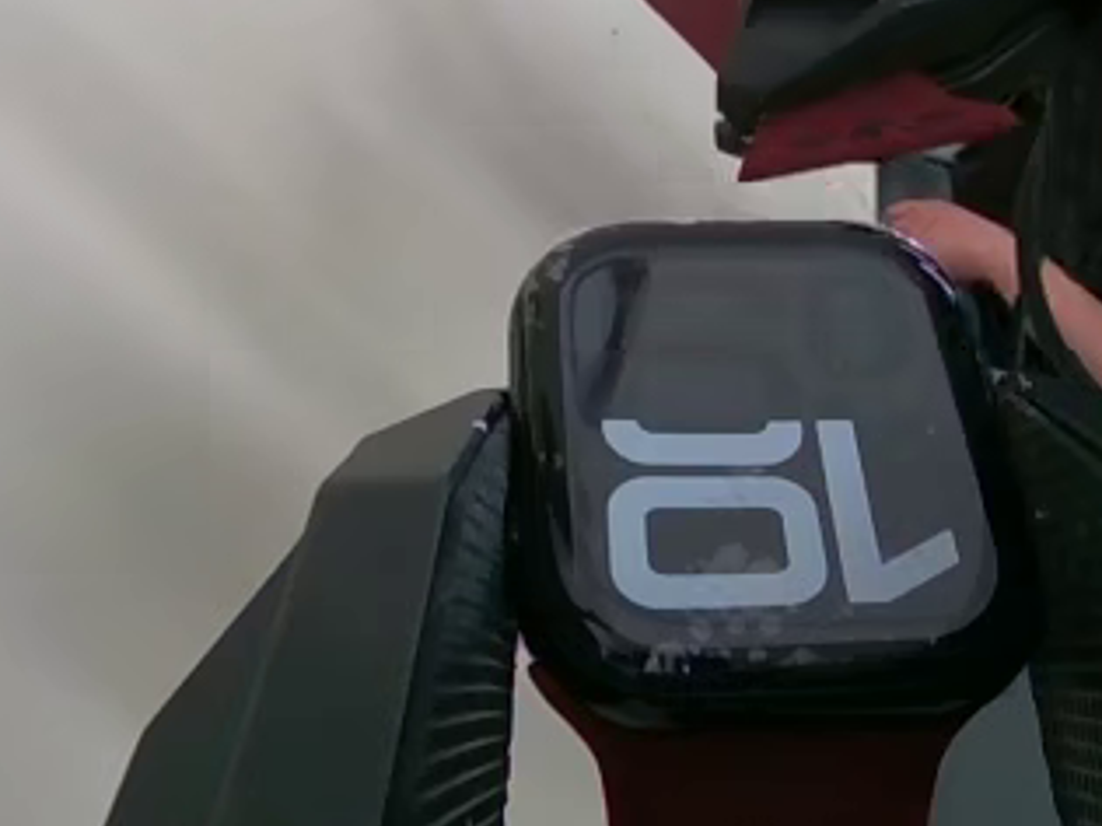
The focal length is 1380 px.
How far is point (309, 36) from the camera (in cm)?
24.1
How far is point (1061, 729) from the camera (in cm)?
8.5
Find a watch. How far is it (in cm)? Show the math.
Position in the image: (771, 575)
Edges: (537, 678), (1009, 678)
Span in the image = 1009 - 537 = 472 px
Actual span ≈ 2.9 cm
Depth = focal length × actual span / span in the image = 1380 × 2.9 / 472 = 8.5 cm
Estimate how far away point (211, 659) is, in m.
0.069
